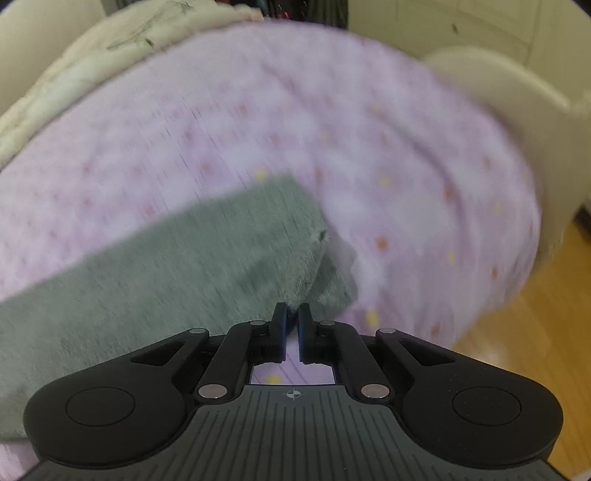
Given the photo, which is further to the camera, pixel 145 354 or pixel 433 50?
pixel 433 50

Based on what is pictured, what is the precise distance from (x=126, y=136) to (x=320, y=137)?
31.9cm

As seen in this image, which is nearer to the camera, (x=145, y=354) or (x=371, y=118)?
(x=145, y=354)

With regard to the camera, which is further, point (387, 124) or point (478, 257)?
point (387, 124)

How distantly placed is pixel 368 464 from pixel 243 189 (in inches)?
9.58

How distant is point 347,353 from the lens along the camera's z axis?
76 mm

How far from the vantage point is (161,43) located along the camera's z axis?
61.4 cm

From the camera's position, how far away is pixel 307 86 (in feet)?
1.125

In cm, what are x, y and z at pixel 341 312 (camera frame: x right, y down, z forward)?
(3.5, 4.4, 19.4)

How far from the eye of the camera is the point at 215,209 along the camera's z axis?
0.245 m

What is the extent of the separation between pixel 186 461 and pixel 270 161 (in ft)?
0.872

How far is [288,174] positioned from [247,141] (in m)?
0.081

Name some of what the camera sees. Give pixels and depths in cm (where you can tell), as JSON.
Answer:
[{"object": "pale curved footboard", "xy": [517, 107]}, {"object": "pants", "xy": [177, 266], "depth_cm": 22.2}, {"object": "cream quilt", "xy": [92, 63], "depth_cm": 57.6}]

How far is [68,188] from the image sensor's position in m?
0.329

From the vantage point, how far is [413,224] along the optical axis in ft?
0.701

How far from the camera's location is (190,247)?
23.0 cm

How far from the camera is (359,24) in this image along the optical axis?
1.481 metres

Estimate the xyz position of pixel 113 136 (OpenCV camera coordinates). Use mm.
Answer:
(-310, -199, 378)
